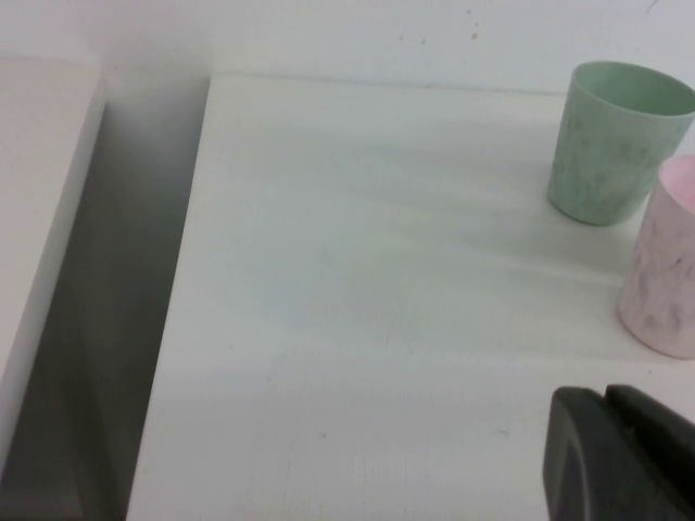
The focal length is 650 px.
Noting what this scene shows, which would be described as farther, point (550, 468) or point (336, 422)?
point (336, 422)

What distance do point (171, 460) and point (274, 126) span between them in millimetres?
296

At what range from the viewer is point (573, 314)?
0.364 m

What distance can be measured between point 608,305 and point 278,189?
214 millimetres

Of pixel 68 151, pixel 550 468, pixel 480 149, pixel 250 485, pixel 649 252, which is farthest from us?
pixel 480 149

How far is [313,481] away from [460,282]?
0.511ft

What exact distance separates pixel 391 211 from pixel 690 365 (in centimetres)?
19.1

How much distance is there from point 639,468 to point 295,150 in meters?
0.412

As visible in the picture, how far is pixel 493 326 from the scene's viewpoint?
0.350 m

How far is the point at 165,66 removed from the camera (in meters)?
0.556

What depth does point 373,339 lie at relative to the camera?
33.3cm

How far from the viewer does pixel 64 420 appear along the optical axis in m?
0.709

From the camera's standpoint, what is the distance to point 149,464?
26.6cm

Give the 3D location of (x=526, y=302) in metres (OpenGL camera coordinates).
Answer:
(0.102, -0.018, -0.367)

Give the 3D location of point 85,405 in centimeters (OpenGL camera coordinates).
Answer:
(-28.7, -15.2, -73.5)

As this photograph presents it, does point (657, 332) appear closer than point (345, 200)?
Yes

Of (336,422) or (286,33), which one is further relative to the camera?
(286,33)

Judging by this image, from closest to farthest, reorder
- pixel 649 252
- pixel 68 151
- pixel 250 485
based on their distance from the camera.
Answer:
1. pixel 250 485
2. pixel 649 252
3. pixel 68 151

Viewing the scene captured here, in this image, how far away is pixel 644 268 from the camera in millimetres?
330

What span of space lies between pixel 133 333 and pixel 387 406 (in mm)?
517

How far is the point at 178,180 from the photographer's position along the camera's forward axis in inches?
24.65

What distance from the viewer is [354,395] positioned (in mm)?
303

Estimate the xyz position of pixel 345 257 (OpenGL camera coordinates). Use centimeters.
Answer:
(0.1, 0.7, -38.2)
